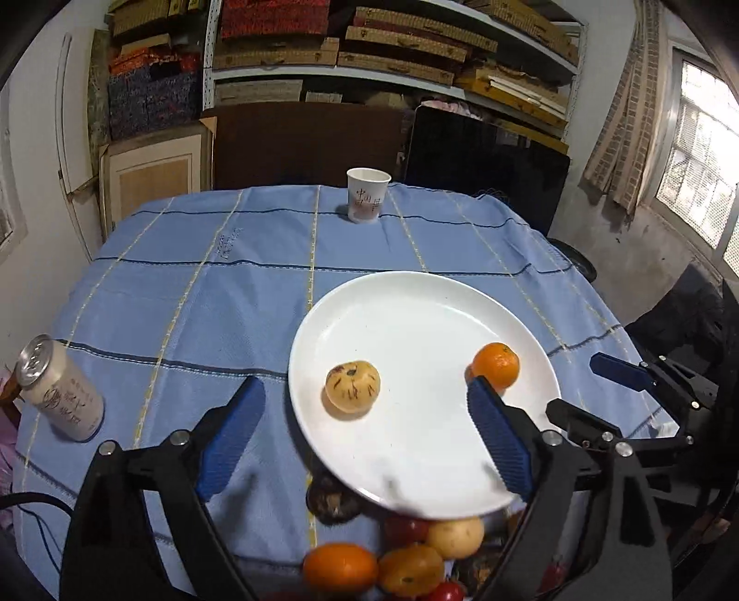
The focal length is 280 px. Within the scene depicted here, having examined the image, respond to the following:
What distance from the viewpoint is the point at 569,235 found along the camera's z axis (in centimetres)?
138.8

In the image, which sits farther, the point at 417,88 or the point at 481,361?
the point at 417,88

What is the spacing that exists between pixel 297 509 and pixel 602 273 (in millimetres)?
1723

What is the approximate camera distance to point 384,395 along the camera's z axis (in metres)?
0.236

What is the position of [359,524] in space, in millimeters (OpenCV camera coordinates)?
(-4, 157, 159)

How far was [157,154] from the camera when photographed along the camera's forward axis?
863 mm

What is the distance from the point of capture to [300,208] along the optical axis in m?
0.484

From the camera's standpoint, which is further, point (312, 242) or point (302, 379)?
point (312, 242)

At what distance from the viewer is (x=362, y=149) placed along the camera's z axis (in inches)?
44.19

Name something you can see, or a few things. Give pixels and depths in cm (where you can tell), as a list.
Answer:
- orange [496,365]: 22.8 cm
- white plate [415,481]: 18.0 cm
- drink can [60,389]
- paper cup [367,194]: 43.0 cm
- yellow speckled fruit [353,386]: 19.6 cm

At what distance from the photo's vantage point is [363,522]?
161 mm

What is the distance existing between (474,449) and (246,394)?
0.650 ft

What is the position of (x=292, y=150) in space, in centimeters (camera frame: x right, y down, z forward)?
(-31.2, -66.0, 106.2)

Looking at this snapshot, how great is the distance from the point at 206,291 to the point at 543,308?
45.6 centimetres

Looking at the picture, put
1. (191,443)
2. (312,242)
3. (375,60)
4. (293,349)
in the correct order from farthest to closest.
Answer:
1. (375,60)
2. (312,242)
3. (293,349)
4. (191,443)

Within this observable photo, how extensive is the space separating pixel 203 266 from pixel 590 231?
1.788 meters

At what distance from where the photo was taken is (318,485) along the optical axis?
0.162 m

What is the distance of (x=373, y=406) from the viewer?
0.226m
